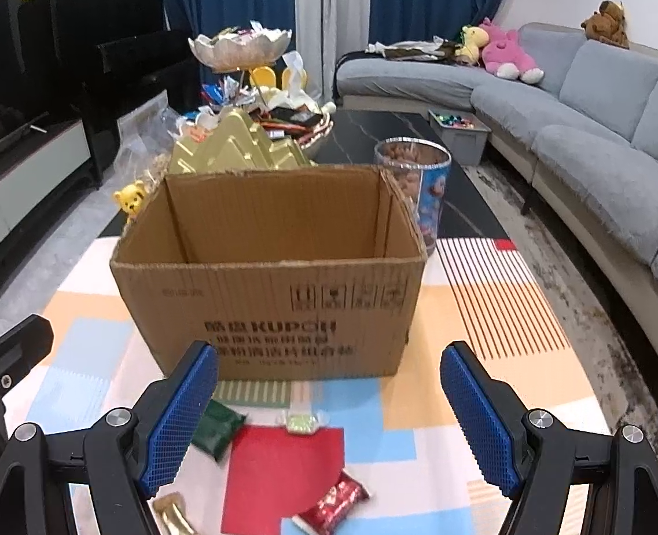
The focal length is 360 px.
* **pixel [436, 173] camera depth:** 39.3 centimeters
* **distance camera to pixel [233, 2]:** 195.8 centimeters
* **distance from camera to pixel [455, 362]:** 10.6 centimeters
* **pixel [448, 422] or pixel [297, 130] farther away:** Pixel [297, 130]
